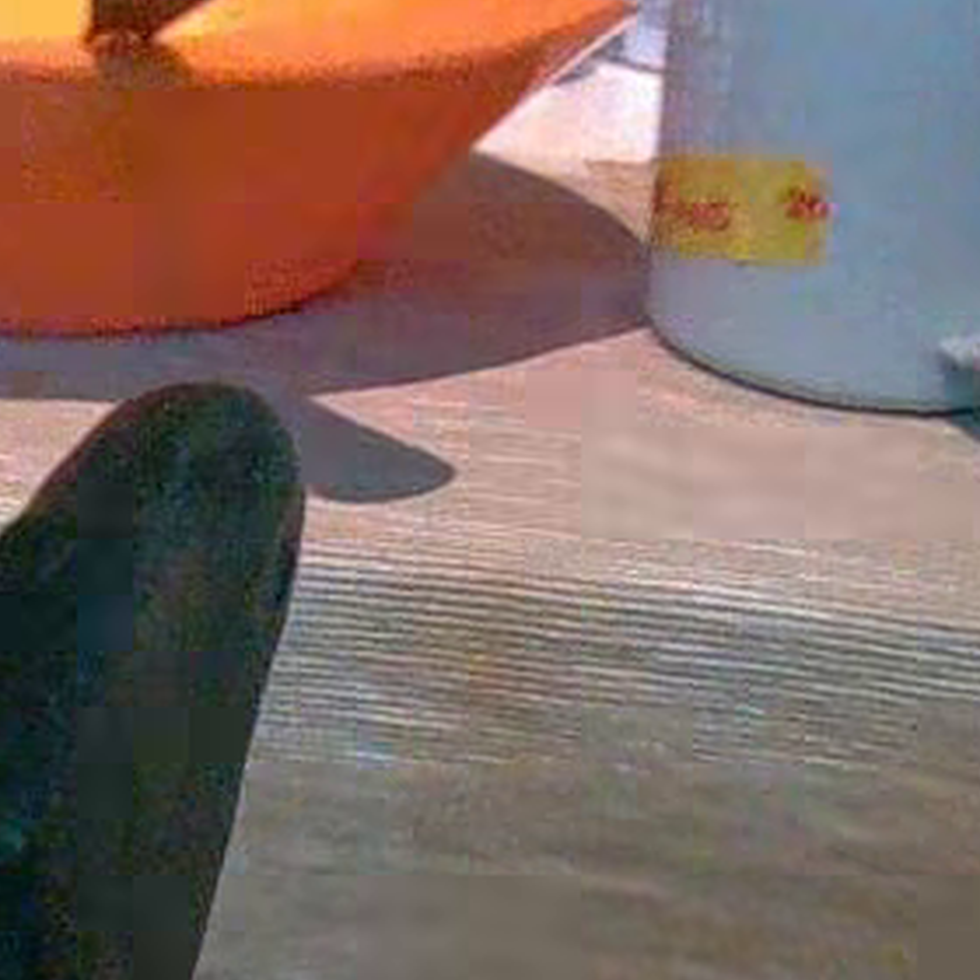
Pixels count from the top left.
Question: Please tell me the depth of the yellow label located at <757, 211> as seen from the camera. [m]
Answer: 0.222 m.

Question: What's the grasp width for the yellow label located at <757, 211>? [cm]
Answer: 1.7 cm.

